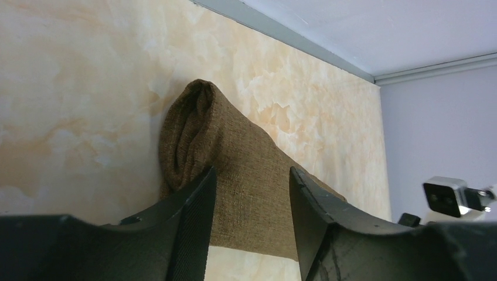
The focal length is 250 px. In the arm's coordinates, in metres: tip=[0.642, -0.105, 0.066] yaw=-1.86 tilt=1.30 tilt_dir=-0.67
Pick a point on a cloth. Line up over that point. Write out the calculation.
Cloth: at (211, 137)
Where the gripper would land: (229, 175)
Offset right in the picture ~ -0.022 m
Offset up in the picture ~ 0.020 m
Picture right, in the arm's axes = (cos(yaw), sin(yaw)) = (cos(-1.86), sin(-1.86)) = (-0.285, -0.958)
Picture up, in the arm's axes = (-sin(yaw), cos(yaw)) = (0.958, -0.285)
Move = offset right * picture right + offset up * picture up = -0.022 * (-0.285, -0.958) + 0.020 * (0.958, -0.285) = (0.025, 0.015) m
Target = tip + move = (0.642, -0.105) + (0.025, 0.015) = (0.667, -0.090) m
Distance to move = sqrt(0.025**2 + 0.015**2) = 0.029 m
Already lined up (within 0.02 m)? 0.029 >= 0.02, so no
